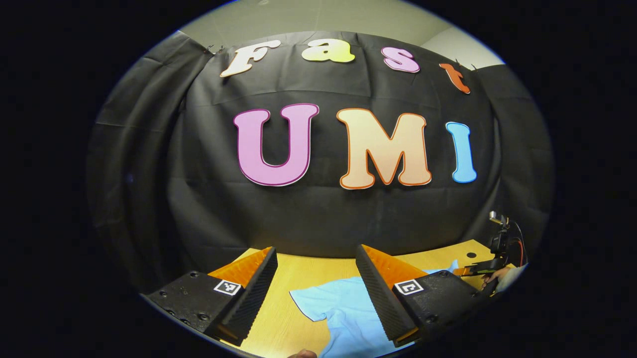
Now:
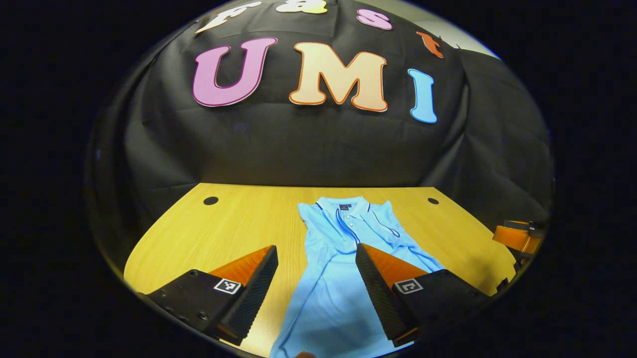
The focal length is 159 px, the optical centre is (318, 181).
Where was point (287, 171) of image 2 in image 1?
[338, 247]
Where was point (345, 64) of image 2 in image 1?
[389, 135]
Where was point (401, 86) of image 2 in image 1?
[442, 147]
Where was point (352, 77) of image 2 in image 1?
[397, 151]
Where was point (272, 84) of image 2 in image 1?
[321, 164]
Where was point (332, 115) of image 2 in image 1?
[381, 195]
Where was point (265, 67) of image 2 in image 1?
[312, 146]
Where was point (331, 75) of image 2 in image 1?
[377, 152]
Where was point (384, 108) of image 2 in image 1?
[428, 179]
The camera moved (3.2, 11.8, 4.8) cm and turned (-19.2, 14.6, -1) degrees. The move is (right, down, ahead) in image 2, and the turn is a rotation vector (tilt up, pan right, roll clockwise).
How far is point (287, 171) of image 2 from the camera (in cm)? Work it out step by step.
Same point in image 1: (338, 247)
Lens distortion: too large to triangulate
Depth by eye ≈ 53.4 cm
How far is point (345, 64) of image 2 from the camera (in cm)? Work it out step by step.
Same point in image 1: (389, 135)
Lens distortion: too large to triangulate
Depth by eye ≈ 38.4 cm
